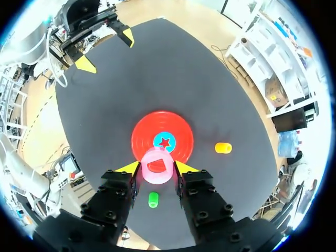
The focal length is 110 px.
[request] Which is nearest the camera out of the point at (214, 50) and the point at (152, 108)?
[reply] Between the point at (214, 50) and the point at (152, 108), the one closer to the camera is the point at (152, 108).
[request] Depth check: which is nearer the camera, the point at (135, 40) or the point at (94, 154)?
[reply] Weighing the point at (135, 40) against the point at (94, 154) for camera distance, the nearer is the point at (94, 154).
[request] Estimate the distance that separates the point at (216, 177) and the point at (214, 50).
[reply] The real-world distance between the point at (216, 177) and the point at (214, 50) is approximately 1.599m.
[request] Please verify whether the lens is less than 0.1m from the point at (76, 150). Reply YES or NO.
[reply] NO
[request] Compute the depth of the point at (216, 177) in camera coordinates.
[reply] From the lens, the point at (216, 177) is about 0.292m away.
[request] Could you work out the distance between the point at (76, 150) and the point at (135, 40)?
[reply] The straight-line distance between the point at (76, 150) and the point at (135, 40) is 0.491m.
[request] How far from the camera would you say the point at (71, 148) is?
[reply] Measured from the camera, the point at (71, 148) is 0.298m away.
